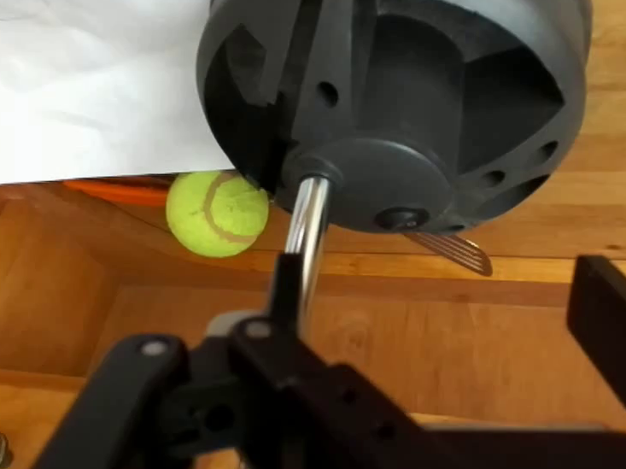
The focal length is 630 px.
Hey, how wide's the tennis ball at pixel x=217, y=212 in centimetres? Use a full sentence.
The span of the tennis ball at pixel x=217, y=212 from edge to edge is 6.3 centimeters.

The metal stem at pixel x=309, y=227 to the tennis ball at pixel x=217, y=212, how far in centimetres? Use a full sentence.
Measured point to point, the metal stem at pixel x=309, y=227 and the tennis ball at pixel x=217, y=212 are 15.0 centimeters apart.

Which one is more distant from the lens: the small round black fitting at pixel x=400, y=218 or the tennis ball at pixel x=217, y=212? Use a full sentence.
Of the small round black fitting at pixel x=400, y=218 and the tennis ball at pixel x=217, y=212, the one farther from the camera is the tennis ball.

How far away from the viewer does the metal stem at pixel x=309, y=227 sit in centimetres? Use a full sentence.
The photo places the metal stem at pixel x=309, y=227 at a depth of 23.3 centimeters.

